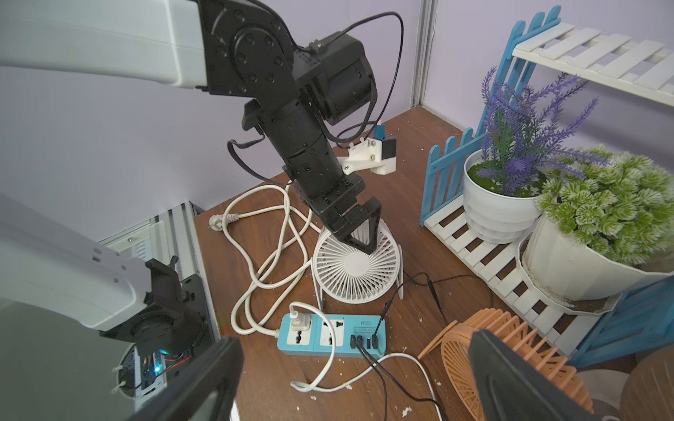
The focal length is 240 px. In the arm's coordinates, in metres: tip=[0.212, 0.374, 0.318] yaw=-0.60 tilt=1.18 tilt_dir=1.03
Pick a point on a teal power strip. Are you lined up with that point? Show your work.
Teal power strip: pixel (310, 342)
Where the gripper would land if lowered vertically: (373, 407)
Gap right in the picture ≈ -0.085 m
Gap up in the picture ≈ 0.067 m
Picture right, in the arm's axes = (cos(yaw), sin(yaw)) = (cos(-0.60), sin(-0.60)) = (0.825, -0.565)
Picture up, in the arm's axes = (-sin(yaw), cos(yaw)) = (0.565, 0.825)
Move = gap right × picture right + gap up × picture up = -0.085 × (0.825, -0.565) + 0.067 × (0.565, 0.825) = (-0.032, 0.103) m
Goal = tip + move = (0.212, 0.374) + (-0.032, 0.103) = (0.180, 0.477) m
Length of the move = √((-0.032)² + 0.103²) = 0.108 m
Lined up (within 0.02 m)? 0.108 ≥ 0.02, so no
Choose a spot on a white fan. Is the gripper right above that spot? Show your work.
White fan: pixel (354, 276)
Where the gripper would land if lowered vertically: (373, 407)
Gap right in the picture ≈ -0.014 m
Gap up in the picture ≈ 0.138 m
Picture right, in the arm's axes = (cos(yaw), sin(yaw)) = (cos(-0.60), sin(-0.60)) = (0.825, -0.565)
Picture up, in the arm's axes = (-sin(yaw), cos(yaw)) = (0.565, 0.825)
Move = gap right × picture right + gap up × picture up = -0.014 × (0.825, -0.565) + 0.138 × (0.565, 0.825) = (0.066, 0.122) m
Goal = tip + move = (0.212, 0.374) + (0.066, 0.122) = (0.278, 0.496) m
Length of the move = √(0.066² + 0.122²) = 0.139 m
Lined up (within 0.02 m)? 0.139 ≥ 0.02, so no
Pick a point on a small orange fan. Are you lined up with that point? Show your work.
Small orange fan: pixel (490, 319)
Where the gripper would land if lowered vertically: (373, 407)
Gap right in the picture ≈ 0.142 m
Gap up in the picture ≈ 0.069 m
Picture right, in the arm's axes = (cos(yaw), sin(yaw)) = (cos(-0.60), sin(-0.60)) = (0.825, -0.565)
Picture up, in the arm's axes = (-sin(yaw), cos(yaw)) = (0.565, 0.825)
Move = gap right × picture right + gap up × picture up = 0.142 × (0.825, -0.565) + 0.069 × (0.565, 0.825) = (0.156, -0.023) m
Goal = tip + move = (0.212, 0.374) + (0.156, -0.023) = (0.368, 0.351) m
Length of the move = √(0.156² + (-0.023)²) = 0.158 m
Lined up (within 0.02 m)? 0.158 ≥ 0.02, so no
